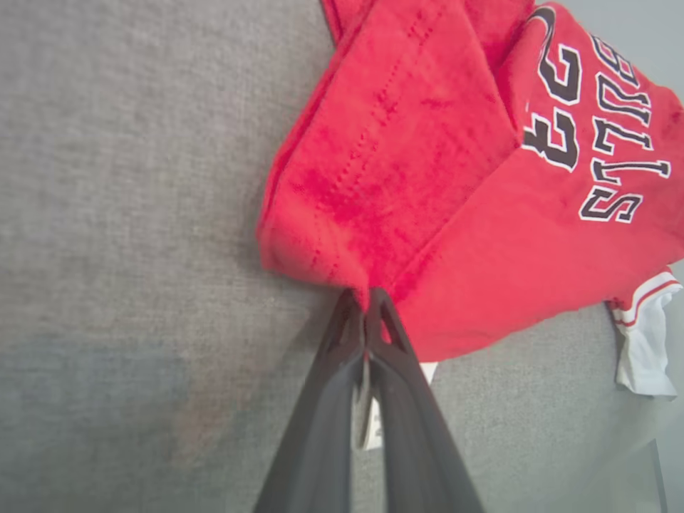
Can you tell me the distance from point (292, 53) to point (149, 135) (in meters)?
0.059

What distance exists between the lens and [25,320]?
0.075m

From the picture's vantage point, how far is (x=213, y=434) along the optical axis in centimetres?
9.1

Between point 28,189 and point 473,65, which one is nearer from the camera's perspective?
point 28,189

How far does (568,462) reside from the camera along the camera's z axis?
18.4cm

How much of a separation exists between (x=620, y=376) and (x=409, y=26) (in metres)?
0.273

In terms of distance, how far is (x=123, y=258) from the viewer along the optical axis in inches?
3.43

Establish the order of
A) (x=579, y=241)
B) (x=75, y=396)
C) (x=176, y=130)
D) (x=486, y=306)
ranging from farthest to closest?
(x=579, y=241) → (x=486, y=306) → (x=176, y=130) → (x=75, y=396)

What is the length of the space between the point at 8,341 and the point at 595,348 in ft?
0.968

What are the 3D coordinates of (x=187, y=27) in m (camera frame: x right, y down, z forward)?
(-0.045, -0.067, 0.106)

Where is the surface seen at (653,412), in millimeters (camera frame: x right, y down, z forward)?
(272, 136, 269)

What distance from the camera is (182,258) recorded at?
9.4 cm

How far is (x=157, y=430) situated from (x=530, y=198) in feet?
0.619

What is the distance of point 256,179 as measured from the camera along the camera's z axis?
109 mm

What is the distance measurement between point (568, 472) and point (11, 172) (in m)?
0.269

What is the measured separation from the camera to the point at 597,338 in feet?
0.756

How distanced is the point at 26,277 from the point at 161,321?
1.10 inches

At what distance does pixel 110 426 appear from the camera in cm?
7.9

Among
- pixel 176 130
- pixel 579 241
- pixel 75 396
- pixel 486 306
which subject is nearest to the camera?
pixel 75 396

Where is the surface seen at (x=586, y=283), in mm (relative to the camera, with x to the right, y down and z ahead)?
(141, 16, 188)

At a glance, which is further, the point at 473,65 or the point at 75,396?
the point at 473,65

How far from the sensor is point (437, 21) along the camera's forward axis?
0.105 m

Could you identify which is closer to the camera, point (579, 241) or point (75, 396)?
point (75, 396)
